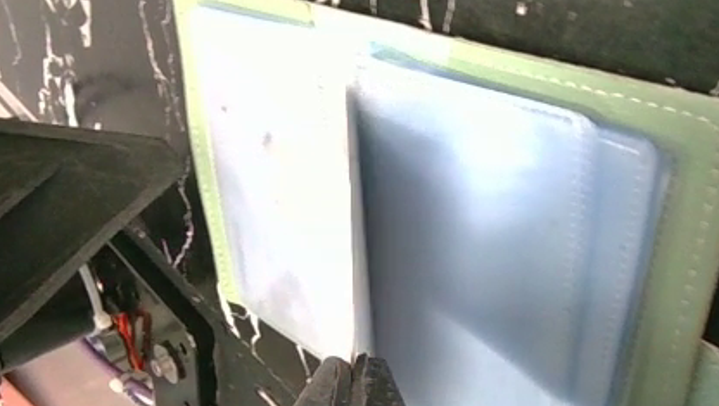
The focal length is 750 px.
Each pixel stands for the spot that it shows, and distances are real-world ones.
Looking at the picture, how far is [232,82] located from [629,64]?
0.366ft

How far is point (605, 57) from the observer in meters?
0.12

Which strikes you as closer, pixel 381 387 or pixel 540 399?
pixel 381 387

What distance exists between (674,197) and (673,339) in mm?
26

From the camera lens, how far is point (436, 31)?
0.503 feet

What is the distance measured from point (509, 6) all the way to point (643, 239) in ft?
0.16

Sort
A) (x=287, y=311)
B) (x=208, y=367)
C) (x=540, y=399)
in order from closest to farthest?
(x=540, y=399) < (x=287, y=311) < (x=208, y=367)

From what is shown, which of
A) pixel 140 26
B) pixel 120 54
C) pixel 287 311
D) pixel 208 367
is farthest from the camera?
pixel 208 367

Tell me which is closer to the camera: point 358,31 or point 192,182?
point 358,31

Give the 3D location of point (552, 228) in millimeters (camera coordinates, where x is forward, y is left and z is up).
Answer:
(138, -36, -5)

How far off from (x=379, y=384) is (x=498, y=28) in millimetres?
68

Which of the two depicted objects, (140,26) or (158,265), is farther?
(158,265)

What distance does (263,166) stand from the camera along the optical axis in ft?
0.67

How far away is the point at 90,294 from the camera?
35.5 cm

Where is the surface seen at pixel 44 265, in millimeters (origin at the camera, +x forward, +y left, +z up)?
(203, 84, -17)

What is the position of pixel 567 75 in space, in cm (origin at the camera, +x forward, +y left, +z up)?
(12.7, -3.5, 2.1)

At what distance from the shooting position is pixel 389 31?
16.0 cm

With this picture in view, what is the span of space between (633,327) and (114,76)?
219 mm

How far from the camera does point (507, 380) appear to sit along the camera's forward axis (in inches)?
6.31

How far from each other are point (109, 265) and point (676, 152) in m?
0.29

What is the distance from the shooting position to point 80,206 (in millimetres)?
209

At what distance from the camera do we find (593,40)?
12.6 centimetres

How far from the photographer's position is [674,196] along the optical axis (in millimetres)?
118
